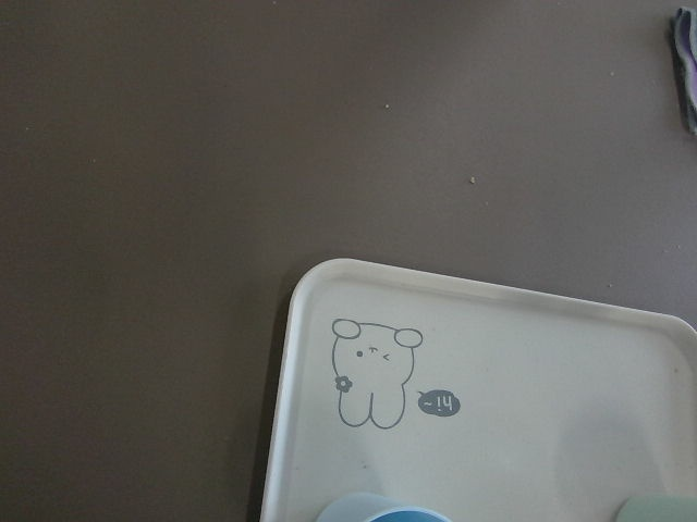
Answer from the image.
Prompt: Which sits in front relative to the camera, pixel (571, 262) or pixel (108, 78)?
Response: Pixel (108, 78)

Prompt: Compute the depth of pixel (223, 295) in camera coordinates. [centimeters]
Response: About 30.4 cm

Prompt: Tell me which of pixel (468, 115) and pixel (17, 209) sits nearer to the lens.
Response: Pixel (17, 209)

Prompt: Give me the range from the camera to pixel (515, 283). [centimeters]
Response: About 35.5 cm

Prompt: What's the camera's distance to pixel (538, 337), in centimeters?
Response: About 34.8 cm

